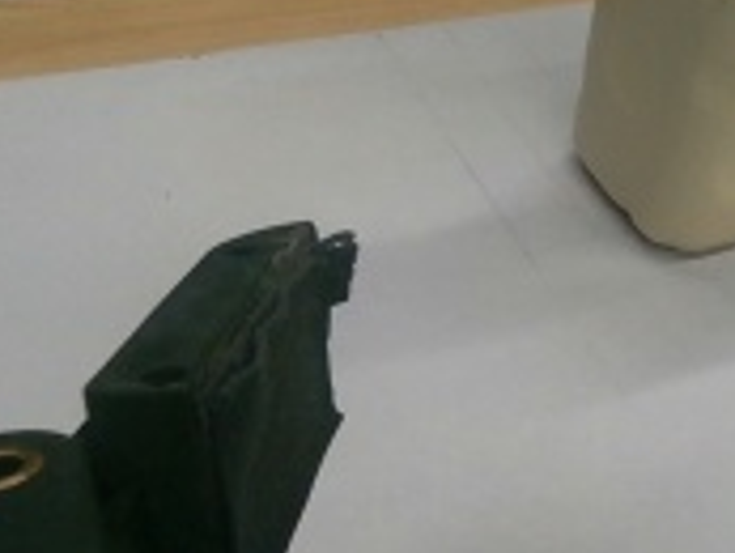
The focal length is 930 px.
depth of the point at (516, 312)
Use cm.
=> About 30.9 cm
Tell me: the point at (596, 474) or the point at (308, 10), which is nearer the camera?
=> The point at (596, 474)
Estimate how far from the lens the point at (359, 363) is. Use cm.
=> About 29.4 cm
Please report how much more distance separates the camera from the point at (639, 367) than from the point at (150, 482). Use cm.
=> About 21.1 cm
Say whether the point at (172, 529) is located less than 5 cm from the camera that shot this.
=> No
